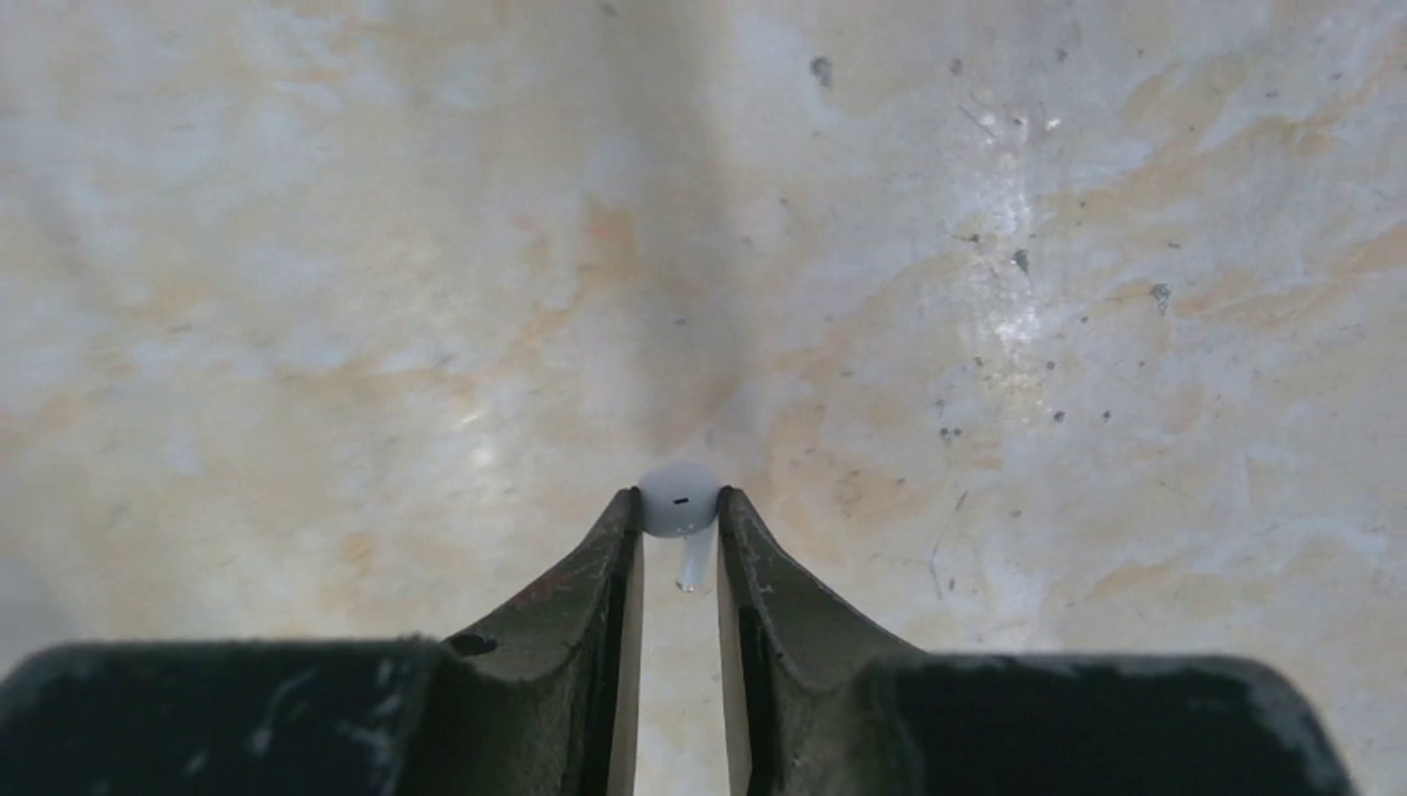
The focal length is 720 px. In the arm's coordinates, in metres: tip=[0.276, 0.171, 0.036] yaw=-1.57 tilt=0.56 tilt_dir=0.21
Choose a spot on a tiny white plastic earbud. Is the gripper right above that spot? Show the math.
Tiny white plastic earbud: pixel (681, 488)
Spot straight below the gripper: (684, 501)
Error right in the picture ≈ 0.000 m
Error up in the picture ≈ 0.006 m
Picture right, in the arm's axes = (cos(yaw), sin(yaw)) = (cos(-1.57), sin(-1.57)) = (0.001, -1.000)
Picture up, in the arm's axes = (-sin(yaw), cos(yaw)) = (1.000, 0.001)
Move = error right × picture right + error up × picture up = 0.000 × (0.001, -1.000) + 0.006 × (1.000, 0.001) = (0.006, 0.000) m
Target = tip + move = (0.276, 0.171) + (0.006, 0.000) = (0.282, 0.171) m
Length of the move = √(0.006² + 0.000²) = 0.006 m
Lined up (within 0.02 m)? 0.006 < 0.02, so yes
